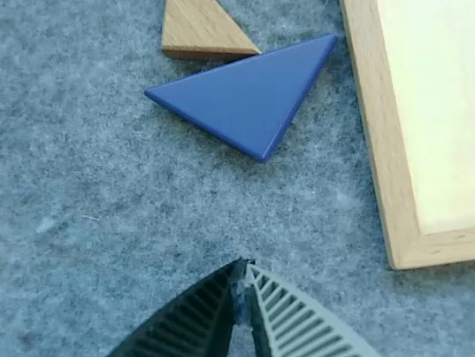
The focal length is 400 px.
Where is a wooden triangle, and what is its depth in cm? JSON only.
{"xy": [200, 30], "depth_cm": 13.2}
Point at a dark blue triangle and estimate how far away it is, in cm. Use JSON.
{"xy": [248, 97], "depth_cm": 12.7}
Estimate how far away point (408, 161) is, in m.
0.126
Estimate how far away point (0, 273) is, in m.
0.142
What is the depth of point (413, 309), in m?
0.126
